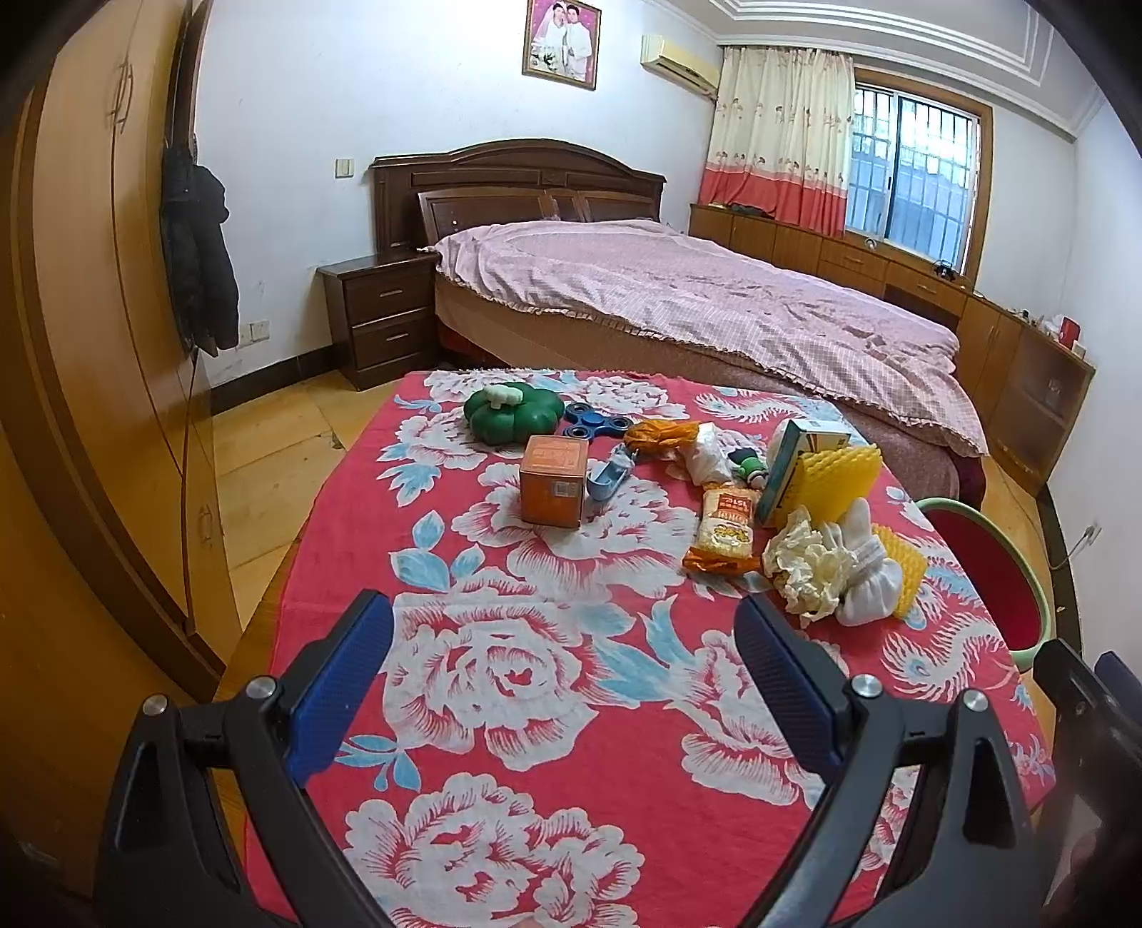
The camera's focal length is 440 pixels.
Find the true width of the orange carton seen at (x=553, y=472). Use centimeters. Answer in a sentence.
The true width of the orange carton seen at (x=553, y=472) is 4.4 cm.
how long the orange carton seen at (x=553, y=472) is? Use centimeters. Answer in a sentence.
In the real world, the longest dimension of the orange carton seen at (x=553, y=472) is about 6.5 cm.
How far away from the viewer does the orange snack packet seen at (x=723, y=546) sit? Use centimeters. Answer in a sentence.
In camera coordinates, the orange snack packet seen at (x=723, y=546) has a depth of 27.4 cm.
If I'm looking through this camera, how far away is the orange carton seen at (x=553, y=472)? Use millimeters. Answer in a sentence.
The camera sees the orange carton seen at (x=553, y=472) at a depth of 292 mm.
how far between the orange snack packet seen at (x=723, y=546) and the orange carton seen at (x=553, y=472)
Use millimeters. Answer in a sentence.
The 3D distance between the orange snack packet seen at (x=723, y=546) and the orange carton seen at (x=553, y=472) comes to 123 mm.
